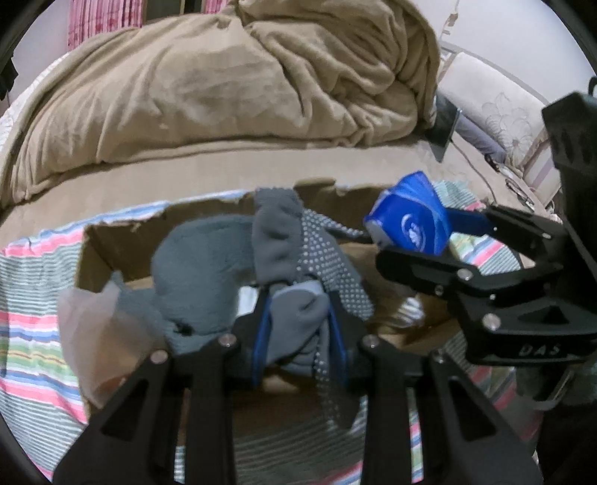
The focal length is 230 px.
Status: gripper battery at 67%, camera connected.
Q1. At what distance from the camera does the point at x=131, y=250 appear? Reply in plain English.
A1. From the lens, the point at x=131, y=250 is about 12.7 cm away.

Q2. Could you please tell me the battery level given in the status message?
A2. The battery is at 67%.

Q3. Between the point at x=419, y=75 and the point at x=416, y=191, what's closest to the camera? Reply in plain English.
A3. In this photo, of the point at x=419, y=75 and the point at x=416, y=191, the one closer to the camera is the point at x=416, y=191.

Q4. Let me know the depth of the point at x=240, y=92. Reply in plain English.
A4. The z-distance from the camera to the point at x=240, y=92 is 27.0 cm.

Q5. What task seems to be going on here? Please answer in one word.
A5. Sorting

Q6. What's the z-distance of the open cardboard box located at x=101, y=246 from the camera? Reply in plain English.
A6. Looking through the camera, the open cardboard box located at x=101, y=246 is about 11.1 cm away.

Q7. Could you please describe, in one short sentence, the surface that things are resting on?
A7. Things are resting on a striped, multicoloured cloth.

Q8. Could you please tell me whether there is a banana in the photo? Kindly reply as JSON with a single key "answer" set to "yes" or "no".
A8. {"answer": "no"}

